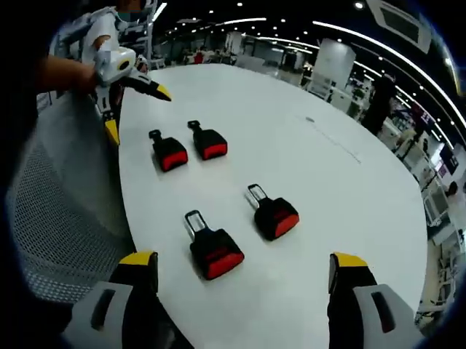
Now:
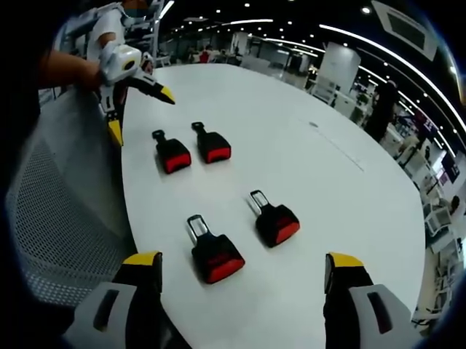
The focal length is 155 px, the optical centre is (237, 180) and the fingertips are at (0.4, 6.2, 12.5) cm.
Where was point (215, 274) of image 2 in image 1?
[215, 270]
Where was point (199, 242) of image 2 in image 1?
[197, 237]
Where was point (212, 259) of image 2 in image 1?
[211, 254]
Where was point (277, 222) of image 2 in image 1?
[276, 215]
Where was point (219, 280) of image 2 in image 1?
[218, 275]
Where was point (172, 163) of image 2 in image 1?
[169, 161]
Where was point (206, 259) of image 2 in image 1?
[204, 255]
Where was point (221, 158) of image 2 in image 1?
[218, 154]
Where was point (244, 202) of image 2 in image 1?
[242, 196]
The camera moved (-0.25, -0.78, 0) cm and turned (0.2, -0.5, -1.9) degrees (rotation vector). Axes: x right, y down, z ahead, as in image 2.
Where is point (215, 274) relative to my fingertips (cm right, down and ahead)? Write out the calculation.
Same point in image 1: (215, 270)
Lens distortion: too large to triangulate
Estimated depth ≈ 14.7 cm
Right of the camera ≈ -2.4 cm
Down from the camera ≈ 10.4 cm
From the fingertips = (right, down, depth) - fingertips = (-2.4, 10.4, 14.7) - (0.4, 6.2, 12.5) = (-2.8, 4.2, 2.2) cm
Is that point where the fingertips would close? no
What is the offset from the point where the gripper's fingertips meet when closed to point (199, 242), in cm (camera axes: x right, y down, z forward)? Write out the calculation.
Same point in image 1: (197, 237)
Lens distortion: small
Corrected for the turn = (197, 237) rotated by (-0.2, 0.5, 1.9) degrees = (197, 236)
Disparity in y = 236 - 242 = -6 px, too small to triangulate
Estimated depth ≈ 17.1 cm
Right of the camera ≈ -4.5 cm
Down from the camera ≈ 7.4 cm
From the fingertips = (right, down, depth) - fingertips = (-4.5, 7.4, 17.1) - (0.4, 6.2, 12.5) = (-4.9, 1.2, 4.6) cm
Is that point where the fingertips would close? no
